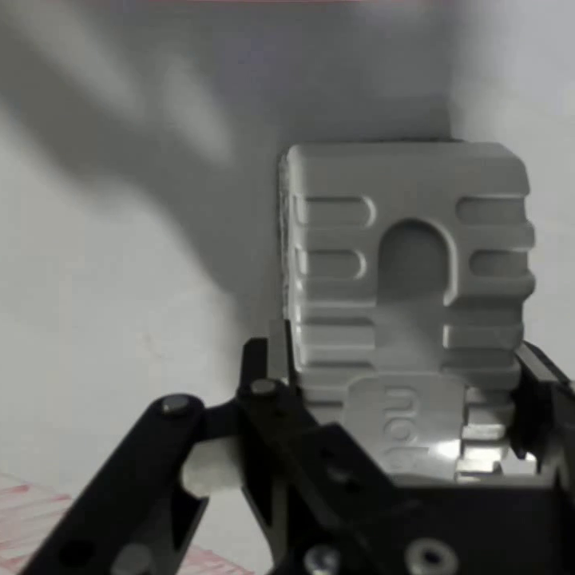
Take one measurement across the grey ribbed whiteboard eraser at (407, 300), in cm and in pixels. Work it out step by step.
Actual span ~ 8.2 cm
Opposite edges: (407, 142), (407, 473)
Apparent span = 473 - 142 = 331 px
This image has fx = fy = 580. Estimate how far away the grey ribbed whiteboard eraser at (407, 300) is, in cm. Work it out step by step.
Depth = focal length * actual span / apparent span = 580 * 8.2 / 331 = 14.4 cm
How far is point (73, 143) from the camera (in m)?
0.161
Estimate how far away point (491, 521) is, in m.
0.092
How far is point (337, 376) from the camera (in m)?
0.139
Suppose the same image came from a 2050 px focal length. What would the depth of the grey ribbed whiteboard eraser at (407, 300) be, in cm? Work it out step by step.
Depth = focal length * actual span / apparent span = 2050 * 8.2 / 331 = 50.8 cm
